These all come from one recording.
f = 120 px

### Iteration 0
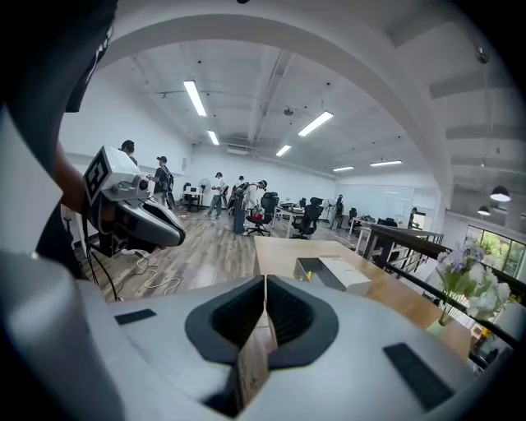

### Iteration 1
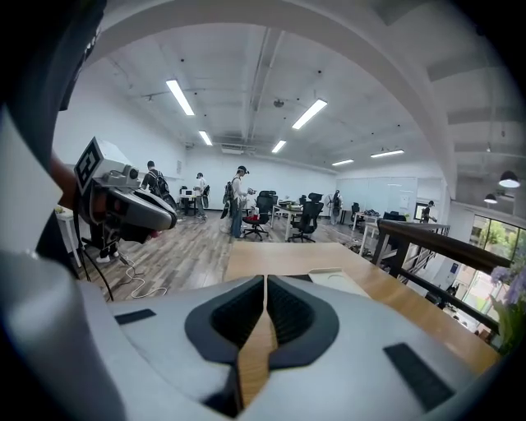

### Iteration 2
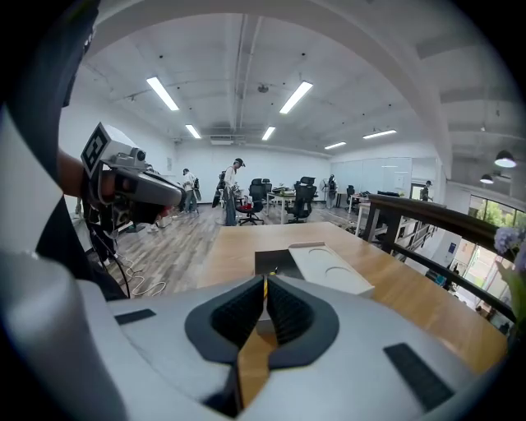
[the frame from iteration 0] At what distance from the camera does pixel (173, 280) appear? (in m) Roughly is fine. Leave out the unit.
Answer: 1.2

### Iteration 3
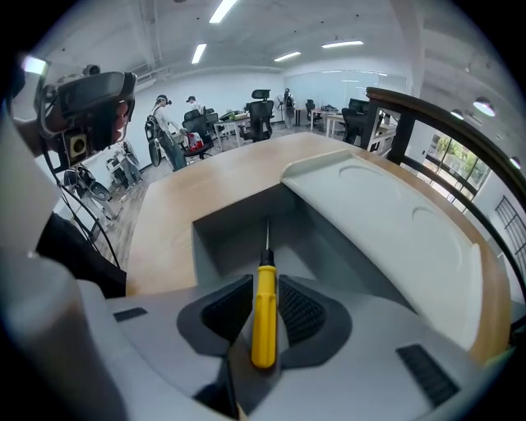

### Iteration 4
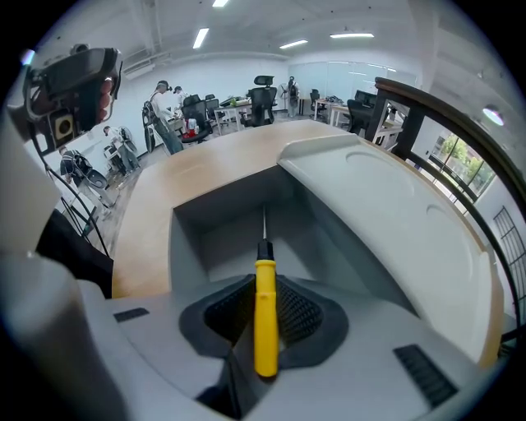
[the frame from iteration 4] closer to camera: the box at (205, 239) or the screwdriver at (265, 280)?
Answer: screwdriver
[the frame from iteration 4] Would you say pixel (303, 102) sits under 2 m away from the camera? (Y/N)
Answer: N
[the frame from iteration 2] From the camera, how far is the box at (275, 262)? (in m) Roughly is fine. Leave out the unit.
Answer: 0.4
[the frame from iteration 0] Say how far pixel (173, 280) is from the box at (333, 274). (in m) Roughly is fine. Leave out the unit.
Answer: 1.6
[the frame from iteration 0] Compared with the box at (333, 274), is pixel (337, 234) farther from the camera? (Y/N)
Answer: Y
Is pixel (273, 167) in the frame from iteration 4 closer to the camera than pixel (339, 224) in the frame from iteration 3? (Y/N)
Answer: N
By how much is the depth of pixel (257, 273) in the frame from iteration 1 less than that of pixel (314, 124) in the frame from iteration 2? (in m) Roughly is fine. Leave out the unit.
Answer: 3.5
